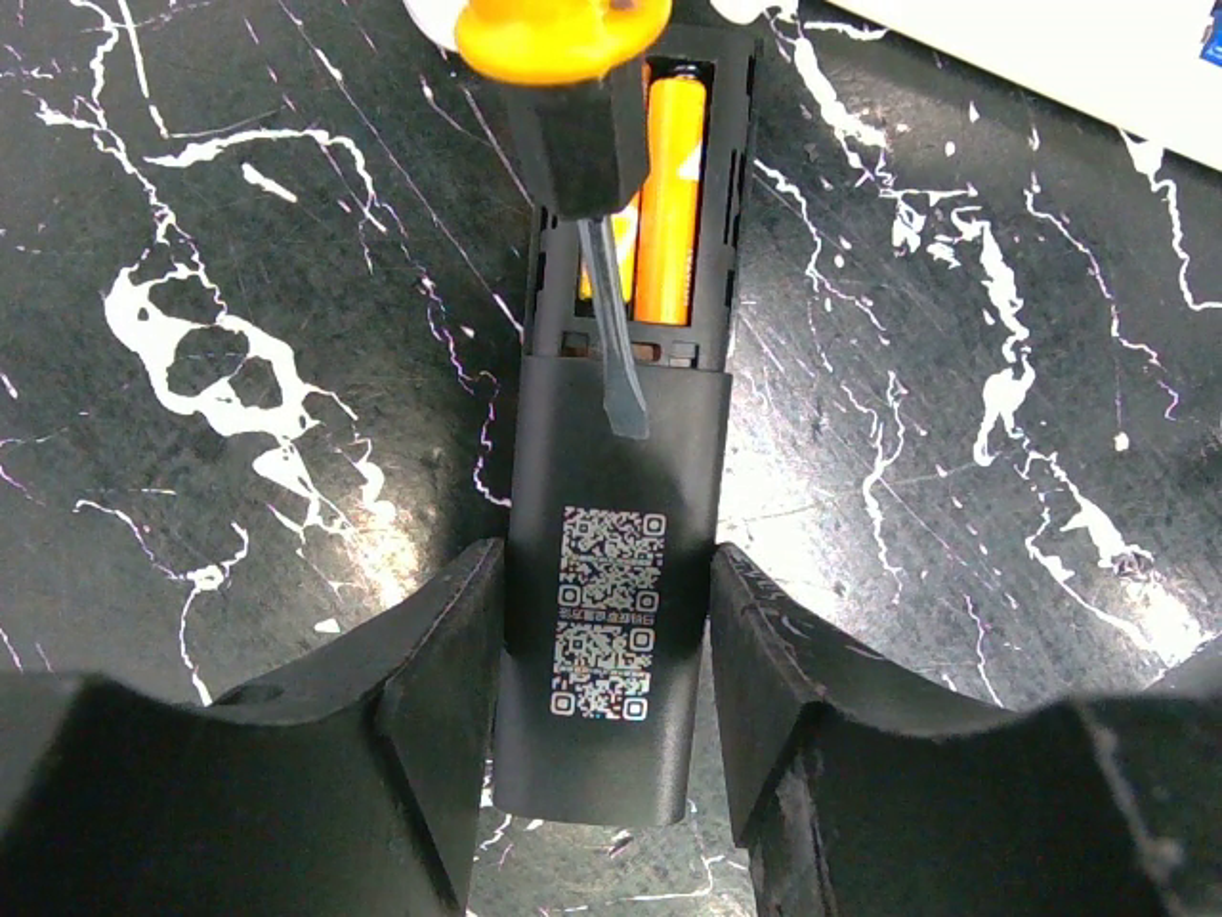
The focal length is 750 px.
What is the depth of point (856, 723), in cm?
6.2
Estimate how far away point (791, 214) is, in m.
0.148
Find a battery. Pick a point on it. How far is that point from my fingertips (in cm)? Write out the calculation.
Where the fingertips would meet: pixel (604, 562), depth ≈ 14.9 cm
Battery: pixel (676, 96), depth ≈ 13.0 cm
Ahead = object depth - fingertip depth = 13.0 - 14.9 = -1.9 cm
Right of the fingertips ≈ 1.3 cm
Down from the fingertips ≈ -8.4 cm
Straight-line distance = √(ahead² + right² + down²) = √((-1.9)² + 1.3² + (-8.4)²) = 8.7 cm
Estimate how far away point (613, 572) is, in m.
0.137
